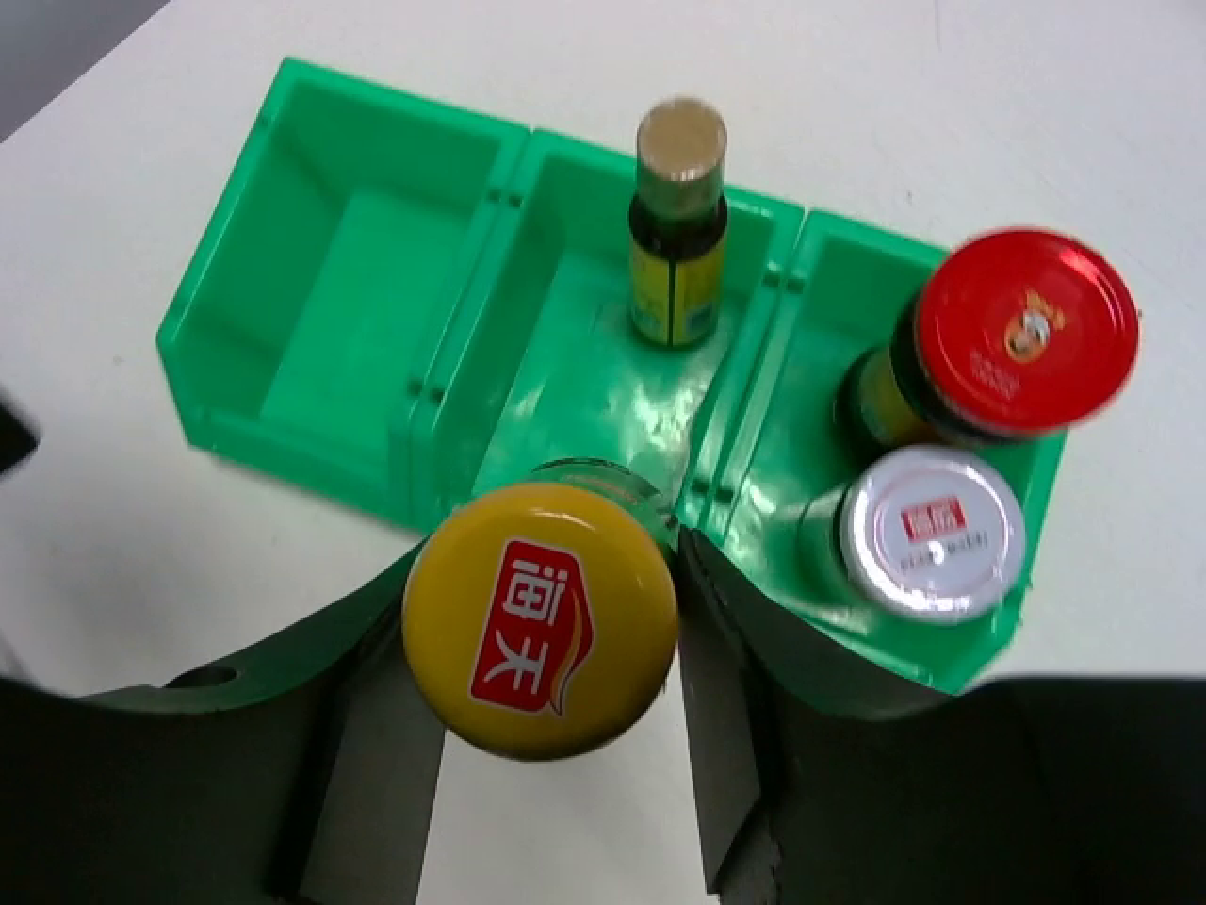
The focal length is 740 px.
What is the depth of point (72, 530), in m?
0.381
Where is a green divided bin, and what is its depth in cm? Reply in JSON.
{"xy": [396, 330], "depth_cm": 38.5}
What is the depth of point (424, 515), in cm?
32.6
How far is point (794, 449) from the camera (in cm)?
35.8
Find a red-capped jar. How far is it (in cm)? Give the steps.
Location: (1014, 344)
Opposite edges: (983, 235), (995, 441)
Apparent size = √((995 - 983)² + (441 - 235)²) = 206 px
True size ≈ 6.5 cm
Distance = focal length · true size / apparent size = 740 · 6.5 / 206 = 23.3 cm
